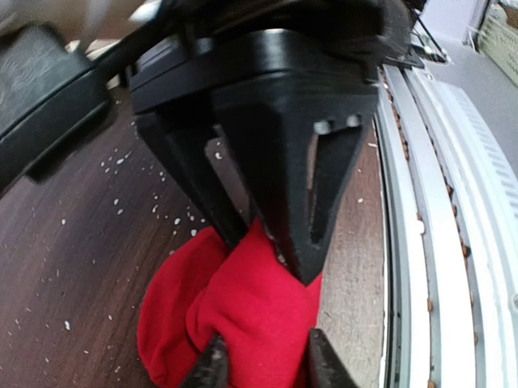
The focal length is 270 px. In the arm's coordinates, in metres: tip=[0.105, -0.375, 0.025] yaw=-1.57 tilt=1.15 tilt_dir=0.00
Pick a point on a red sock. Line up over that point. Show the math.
Red sock: at (235, 311)
Going straight down, the gripper lands at: (268, 340)
Offset right in the picture ≈ -0.011 m
Offset up in the picture ≈ 0.006 m
Picture right, in the arm's axes = (cos(yaw), sin(yaw)) = (cos(-1.57), sin(-1.57)) = (0.001, -1.000)
Picture up, in the arm's axes = (-sin(yaw), cos(yaw)) = (1.000, 0.001)
Move = offset right · picture right + offset up · picture up = -0.011 · (0.001, -1.000) + 0.006 · (1.000, 0.001) = (0.006, 0.011) m
New position = tip + move = (0.105, -0.375) + (0.006, 0.011) = (0.111, -0.364) m
Length of the move = √(0.006² + 0.011²) = 0.013 m
Lined up already (within 0.02 m)? 0.013 < 0.02, so yes
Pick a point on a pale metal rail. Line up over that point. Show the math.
Pale metal rail: at (418, 242)
Going straight down, the gripper lands at: (268, 340)
Offset right in the picture ≈ 0.085 m
Offset up in the picture ≈ 0.052 m
Picture right, in the arm's axes = (cos(yaw), sin(yaw)) = (cos(-1.57), sin(-1.57)) = (0.001, -1.000)
Picture up, in the arm's axes = (-sin(yaw), cos(yaw)) = (1.000, 0.001)
Move = offset right · picture right + offset up · picture up = 0.085 · (0.001, -1.000) + 0.052 · (1.000, 0.001) = (0.052, -0.085) m
New position = tip + move = (0.105, -0.375) + (0.052, -0.085) = (0.157, -0.460) m
Length of the move = √(0.052² + (-0.085)²) = 0.100 m
Lined up already (within 0.02 m)? 0.100 ≥ 0.02, so no
